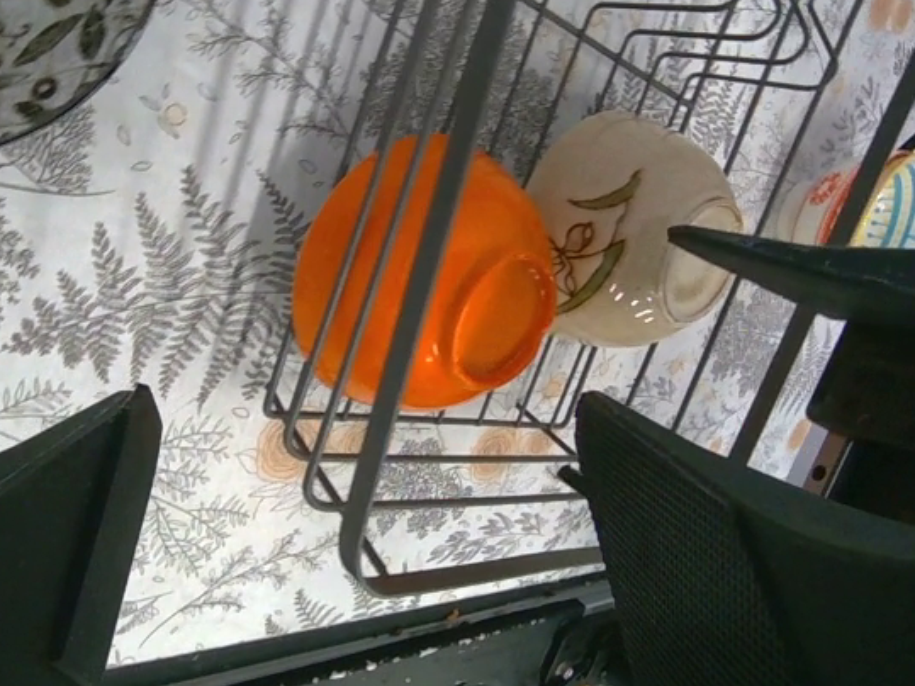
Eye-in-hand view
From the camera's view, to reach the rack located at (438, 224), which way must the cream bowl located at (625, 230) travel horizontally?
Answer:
left
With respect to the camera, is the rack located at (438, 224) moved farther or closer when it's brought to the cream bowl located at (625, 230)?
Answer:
farther
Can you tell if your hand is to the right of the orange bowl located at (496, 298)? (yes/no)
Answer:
no
